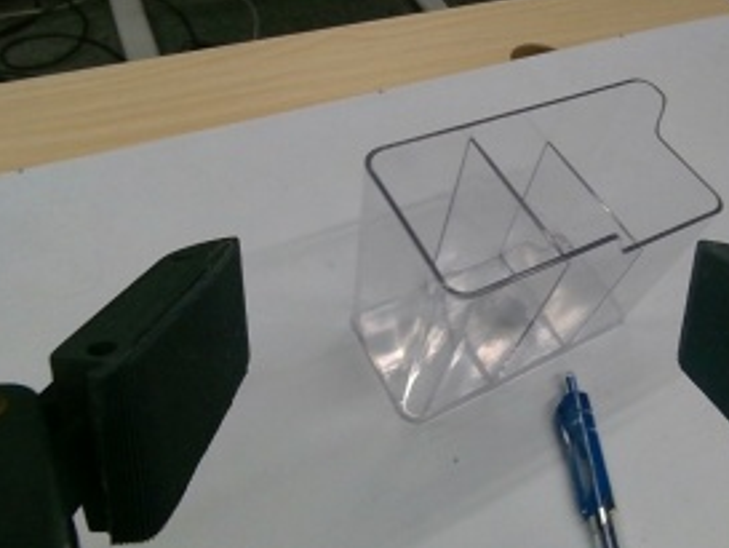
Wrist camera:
* **distance between the pen @ 588,482 and the point at 110,514 (mm):** 198
* **relative depth the pen @ 588,482 wrt the point at 110,514 (mm):** 149
* **the point at 524,279 camera distance (mm):** 166
* **farther one between the point at 636,348 and the point at 217,474:** point at 636,348
* **camera proximity the point at 343,276 vs the point at 444,212:** point at 444,212
* **camera depth of the point at 404,78 (mm):** 395
